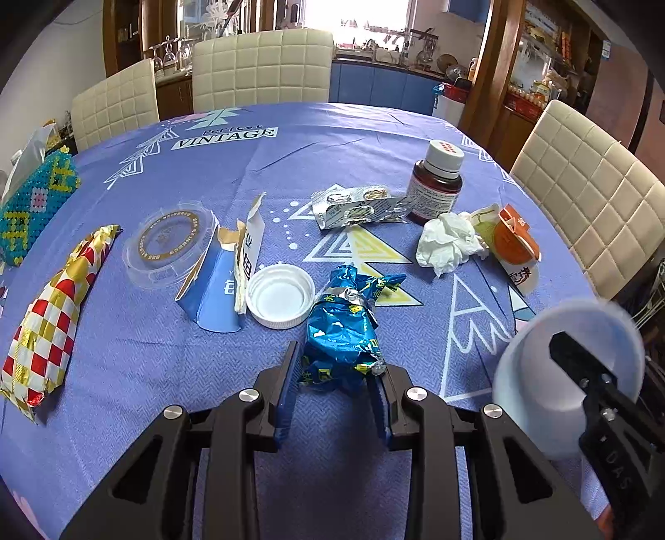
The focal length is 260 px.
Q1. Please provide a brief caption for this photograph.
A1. Robotic gripper above a cluttered dining table

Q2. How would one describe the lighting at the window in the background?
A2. Bright and overexposed

Q3. i need the depth for the tablecloth at pixel (291, 166)
Answer in centimetres.
A3. 25.6

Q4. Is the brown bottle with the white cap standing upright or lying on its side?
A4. Standing upright

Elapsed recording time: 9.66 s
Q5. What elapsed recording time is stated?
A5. The stated elapsed recording time is 9.66 seconds.

Q6. How far into the scene is the bottle at pixel (437, 183), counting from the camera in centimetres?
A6. 17.7

Q7. Is the crumpled blue foil wrapper at pixel (347, 324) nearer than 24 centimeters to the camera or not? (Y/N)
A7. Y

